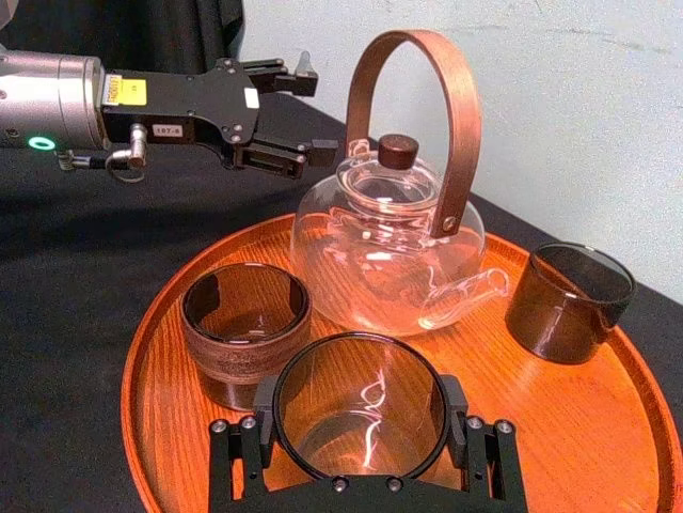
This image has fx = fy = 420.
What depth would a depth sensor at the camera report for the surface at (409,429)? The surface at (409,429) has a depth from the camera of 18.7 centimeters.
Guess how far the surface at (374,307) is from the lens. In this image, the depth of the surface at (374,307) is roughly 27.1 centimeters.
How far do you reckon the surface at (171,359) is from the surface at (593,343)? The distance separating the surface at (171,359) and the surface at (593,343) is roughly 27.6 centimeters.
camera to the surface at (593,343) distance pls The z-distance from the camera to the surface at (593,343) is 27.8 centimeters.
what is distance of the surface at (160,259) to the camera The surface at (160,259) lies at roughly 35.4 centimeters from the camera.
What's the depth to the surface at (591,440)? From where the picture was taken, the surface at (591,440) is about 24.4 centimeters away.
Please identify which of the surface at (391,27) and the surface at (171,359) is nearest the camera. Of the two, the surface at (391,27) and the surface at (171,359), the one nearest the camera is the surface at (171,359).
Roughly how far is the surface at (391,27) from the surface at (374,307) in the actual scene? distance from the surface at (391,27) to the surface at (374,307) is roughly 43.6 centimeters
